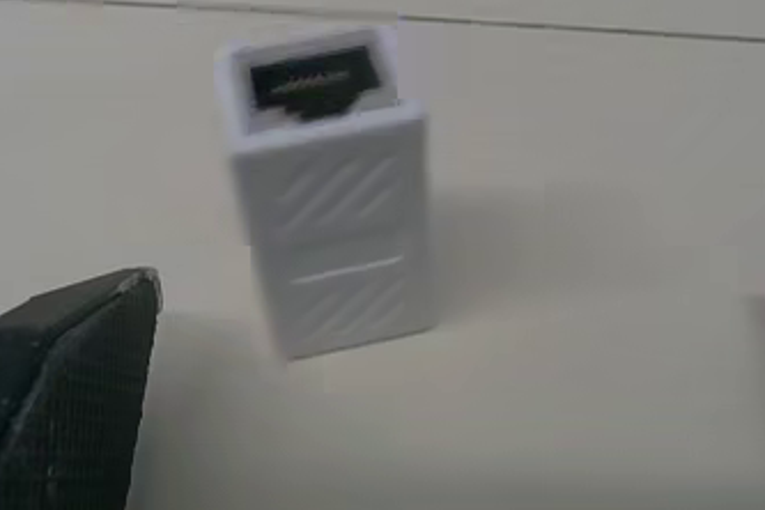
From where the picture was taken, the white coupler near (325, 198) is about 9.7 cm away.
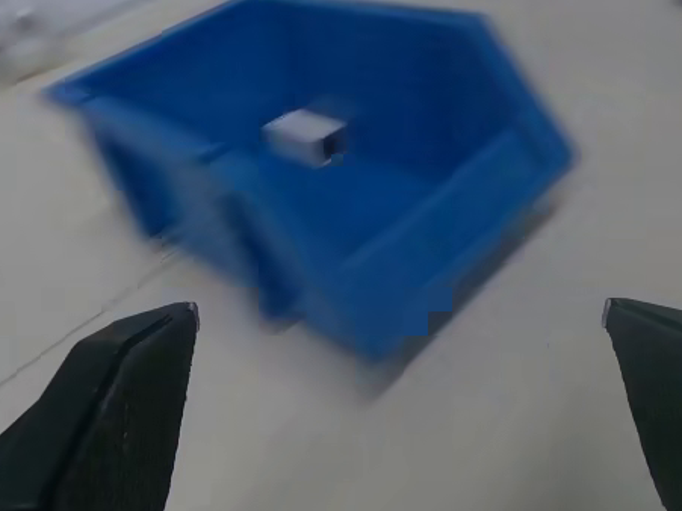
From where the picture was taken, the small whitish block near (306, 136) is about 30.1 cm away.
